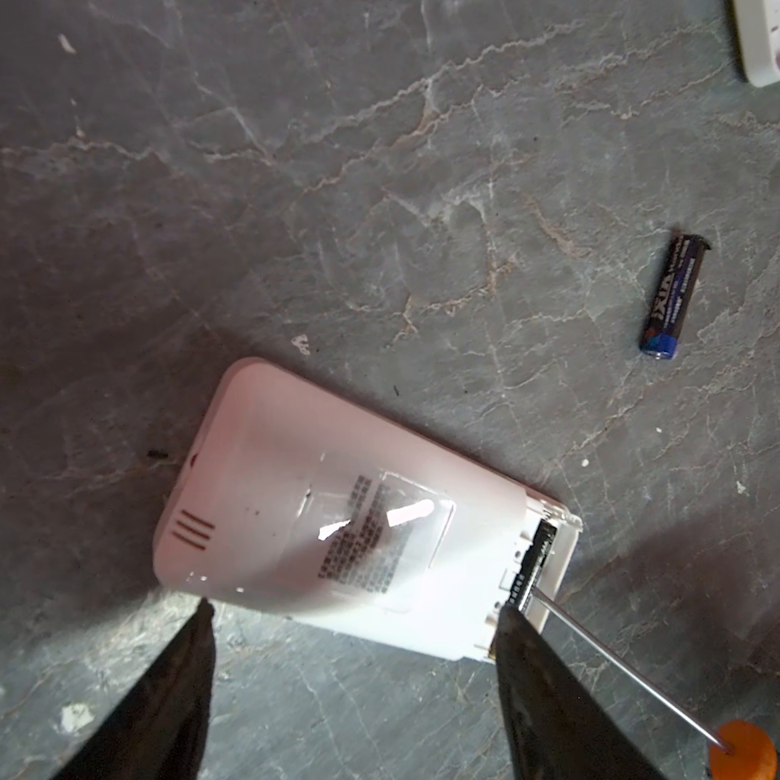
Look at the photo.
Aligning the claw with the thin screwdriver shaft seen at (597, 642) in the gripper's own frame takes 96 millimeters right and 77 millimeters down.
